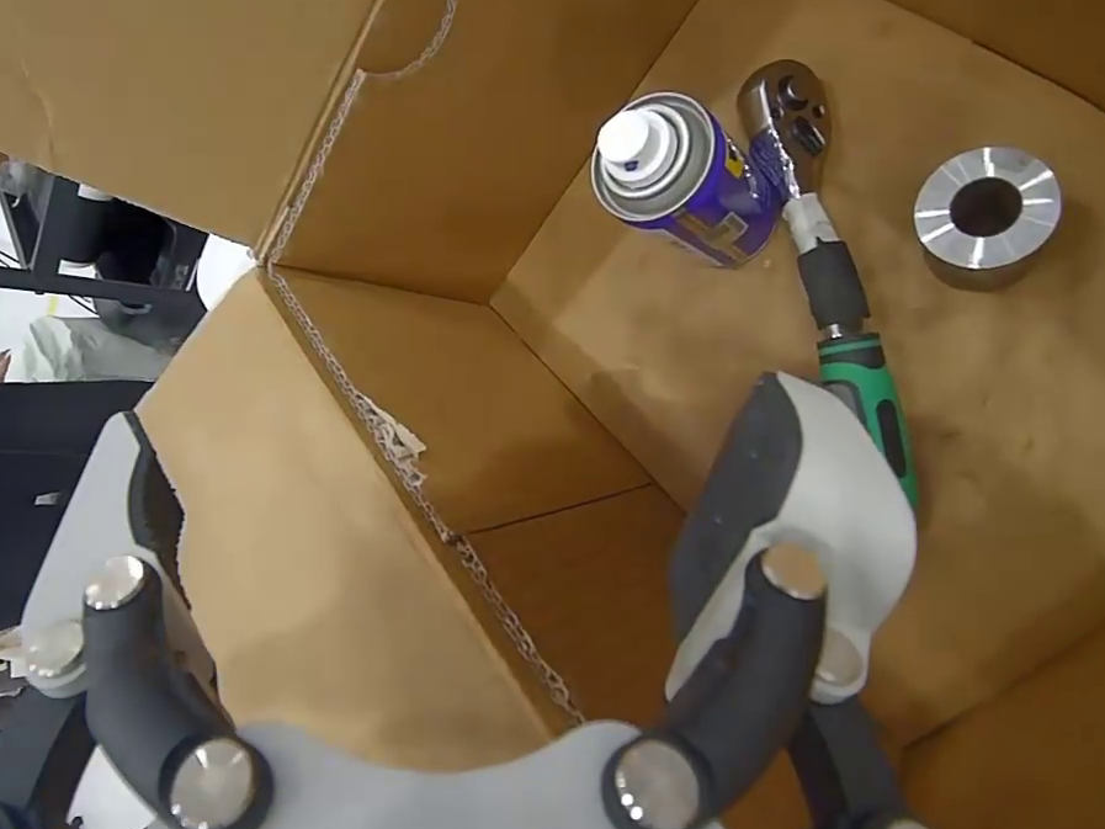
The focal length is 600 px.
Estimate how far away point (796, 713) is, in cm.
6.5
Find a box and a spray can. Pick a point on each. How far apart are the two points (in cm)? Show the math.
Box: pixel (331, 3), depth ≈ 20.6 cm
Spray can: pixel (665, 165), depth ≈ 19.5 cm
Offset across the image ≈ 12.9 cm
Depth offset = 20.6 - 19.5 = 1.1 cm
Straight-line distance = √(offset across the image² + depth offset²) = √(12.9² + 1.1²) = 12.9 cm
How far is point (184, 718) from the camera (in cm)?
6.3
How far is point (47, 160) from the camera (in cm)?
21.5
